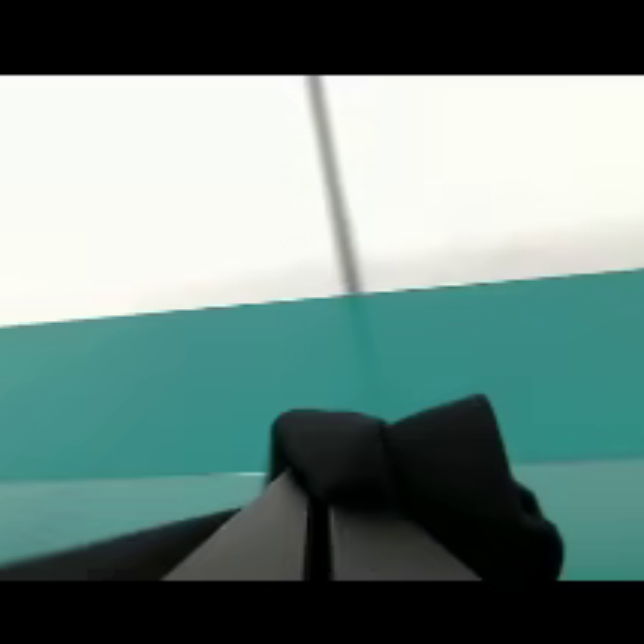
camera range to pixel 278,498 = 5 in.
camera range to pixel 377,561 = 4 in.
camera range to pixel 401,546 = 4 in.
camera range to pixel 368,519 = 5 in.
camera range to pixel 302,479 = 6 in.
